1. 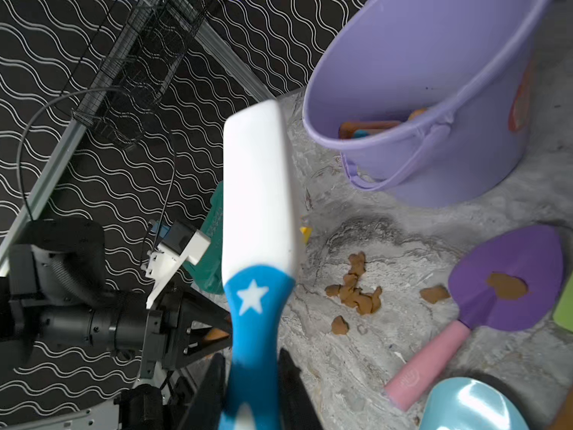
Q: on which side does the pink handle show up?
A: right
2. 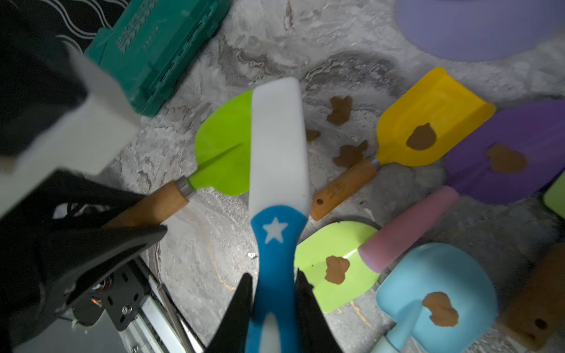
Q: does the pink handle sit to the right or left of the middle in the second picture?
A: right
